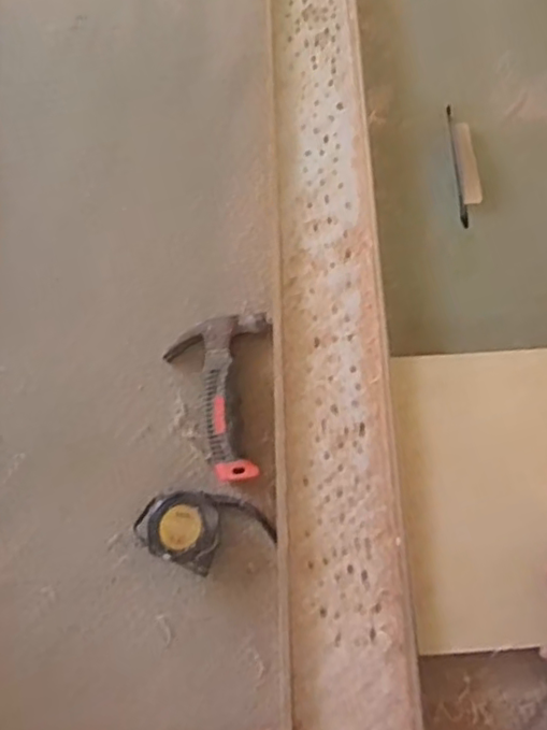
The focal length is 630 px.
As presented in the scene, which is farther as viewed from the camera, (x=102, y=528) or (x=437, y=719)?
(x=102, y=528)

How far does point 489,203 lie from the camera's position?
0.665 meters

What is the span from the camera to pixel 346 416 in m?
0.622

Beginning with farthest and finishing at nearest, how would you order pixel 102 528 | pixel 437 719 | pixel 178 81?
pixel 178 81 → pixel 102 528 → pixel 437 719

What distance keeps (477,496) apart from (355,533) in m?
0.118

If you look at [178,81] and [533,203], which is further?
[178,81]

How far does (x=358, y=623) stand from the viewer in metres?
0.588

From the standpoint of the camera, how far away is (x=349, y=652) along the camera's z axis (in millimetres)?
584

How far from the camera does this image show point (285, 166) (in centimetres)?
67.6

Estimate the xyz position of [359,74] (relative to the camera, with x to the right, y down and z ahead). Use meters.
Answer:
(0.100, -0.337, 0.684)

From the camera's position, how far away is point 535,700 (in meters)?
0.576

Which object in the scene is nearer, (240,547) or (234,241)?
(240,547)

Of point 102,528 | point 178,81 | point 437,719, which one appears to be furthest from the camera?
point 178,81

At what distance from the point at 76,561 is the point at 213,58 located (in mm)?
563

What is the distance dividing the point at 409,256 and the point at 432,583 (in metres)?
0.307

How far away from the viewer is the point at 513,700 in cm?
57.8

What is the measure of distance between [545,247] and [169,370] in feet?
1.368

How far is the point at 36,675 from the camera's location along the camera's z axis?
2.016ft

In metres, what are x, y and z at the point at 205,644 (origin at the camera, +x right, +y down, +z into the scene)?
(-0.055, 0.232, 0.609)

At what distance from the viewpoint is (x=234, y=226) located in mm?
696

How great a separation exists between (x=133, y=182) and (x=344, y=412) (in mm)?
353

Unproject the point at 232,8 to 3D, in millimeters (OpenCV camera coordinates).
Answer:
(-53, -447, 732)

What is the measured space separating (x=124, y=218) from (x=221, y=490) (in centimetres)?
31.2
